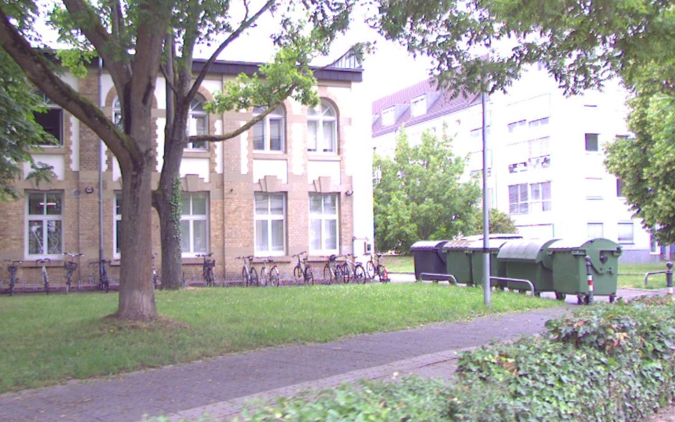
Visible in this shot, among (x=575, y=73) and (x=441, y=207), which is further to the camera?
(x=441, y=207)

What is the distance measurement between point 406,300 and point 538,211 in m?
38.6

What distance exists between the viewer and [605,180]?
47772mm

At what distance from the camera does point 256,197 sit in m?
23.4

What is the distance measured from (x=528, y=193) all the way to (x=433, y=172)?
1388 centimetres

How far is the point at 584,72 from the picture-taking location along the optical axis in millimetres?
8996

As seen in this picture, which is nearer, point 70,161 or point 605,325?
point 605,325

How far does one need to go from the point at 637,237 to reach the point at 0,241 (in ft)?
142

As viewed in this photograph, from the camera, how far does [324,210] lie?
24.5m

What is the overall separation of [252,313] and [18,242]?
1219 cm

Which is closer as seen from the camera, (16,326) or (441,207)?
(16,326)

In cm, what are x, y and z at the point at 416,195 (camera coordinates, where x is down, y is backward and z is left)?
(-93, -4186, -492)

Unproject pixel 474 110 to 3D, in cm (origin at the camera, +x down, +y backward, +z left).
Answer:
(-805, -5542, -1113)

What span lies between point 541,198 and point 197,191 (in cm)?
3357

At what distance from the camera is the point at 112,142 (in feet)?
27.5

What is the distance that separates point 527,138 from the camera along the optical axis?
5030cm

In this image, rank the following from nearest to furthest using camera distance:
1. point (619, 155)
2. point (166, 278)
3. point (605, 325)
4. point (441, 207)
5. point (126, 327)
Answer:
point (605, 325), point (126, 327), point (166, 278), point (619, 155), point (441, 207)

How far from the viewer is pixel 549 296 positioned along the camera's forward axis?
14903mm

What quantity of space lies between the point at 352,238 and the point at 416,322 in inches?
544

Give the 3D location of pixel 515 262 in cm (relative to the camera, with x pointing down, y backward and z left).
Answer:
(126, -1662, -437)

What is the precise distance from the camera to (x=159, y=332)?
812cm

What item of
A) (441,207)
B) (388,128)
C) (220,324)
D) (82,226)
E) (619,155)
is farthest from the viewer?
(388,128)

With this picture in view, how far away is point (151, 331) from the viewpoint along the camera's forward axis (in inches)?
322
